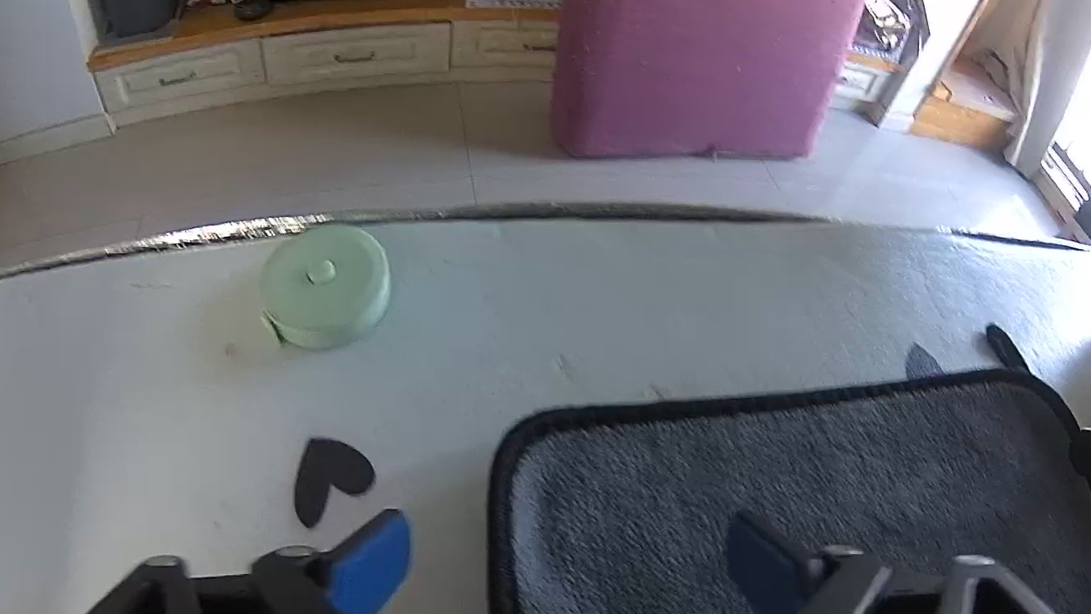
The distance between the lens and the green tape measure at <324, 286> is 21.0 centimeters.
